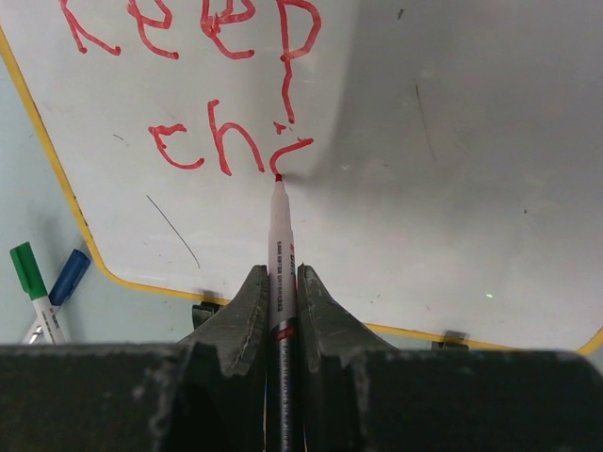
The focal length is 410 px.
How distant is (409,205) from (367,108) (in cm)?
5.1

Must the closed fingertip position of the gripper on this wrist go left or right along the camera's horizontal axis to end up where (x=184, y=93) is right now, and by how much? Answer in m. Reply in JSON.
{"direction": "left", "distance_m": 0.044}

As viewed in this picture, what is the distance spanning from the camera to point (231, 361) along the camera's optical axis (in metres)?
0.065

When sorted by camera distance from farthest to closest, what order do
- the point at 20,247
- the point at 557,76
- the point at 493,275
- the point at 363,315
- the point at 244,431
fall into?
the point at 20,247
the point at 363,315
the point at 493,275
the point at 557,76
the point at 244,431

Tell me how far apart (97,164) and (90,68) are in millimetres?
52

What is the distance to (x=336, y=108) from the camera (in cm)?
16.3

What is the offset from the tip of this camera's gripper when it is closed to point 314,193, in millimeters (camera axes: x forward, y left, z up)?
(43, -12, 33)

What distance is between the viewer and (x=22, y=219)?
30.2 centimetres

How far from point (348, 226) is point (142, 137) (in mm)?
107

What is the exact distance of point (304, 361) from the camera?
0.095m

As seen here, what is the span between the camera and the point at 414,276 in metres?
0.216

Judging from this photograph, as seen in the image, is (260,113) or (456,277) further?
(456,277)

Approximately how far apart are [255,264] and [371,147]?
3.88 inches

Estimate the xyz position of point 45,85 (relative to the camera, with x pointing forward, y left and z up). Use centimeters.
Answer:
(17.6, 11.4, 6.3)

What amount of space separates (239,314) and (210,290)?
6.60 inches

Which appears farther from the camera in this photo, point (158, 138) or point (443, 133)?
point (158, 138)

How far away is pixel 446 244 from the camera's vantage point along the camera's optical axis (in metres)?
0.199

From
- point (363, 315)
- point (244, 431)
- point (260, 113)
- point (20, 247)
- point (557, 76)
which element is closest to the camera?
point (244, 431)

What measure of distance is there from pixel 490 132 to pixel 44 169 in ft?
1.014

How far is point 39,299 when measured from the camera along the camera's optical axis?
274 millimetres

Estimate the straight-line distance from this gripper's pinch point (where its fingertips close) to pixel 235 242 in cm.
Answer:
8.1

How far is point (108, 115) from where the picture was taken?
0.595ft

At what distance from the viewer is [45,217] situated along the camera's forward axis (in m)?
0.301

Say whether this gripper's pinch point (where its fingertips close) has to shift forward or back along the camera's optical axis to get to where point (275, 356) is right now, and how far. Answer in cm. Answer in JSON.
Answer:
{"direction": "back", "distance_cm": 4.7}

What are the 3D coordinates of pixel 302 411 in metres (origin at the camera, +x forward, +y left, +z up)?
(0.092, 0.000, -0.042)

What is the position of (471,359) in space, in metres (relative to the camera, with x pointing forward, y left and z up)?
(0.035, -0.014, -0.011)

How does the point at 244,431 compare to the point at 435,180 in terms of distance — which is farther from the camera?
the point at 435,180
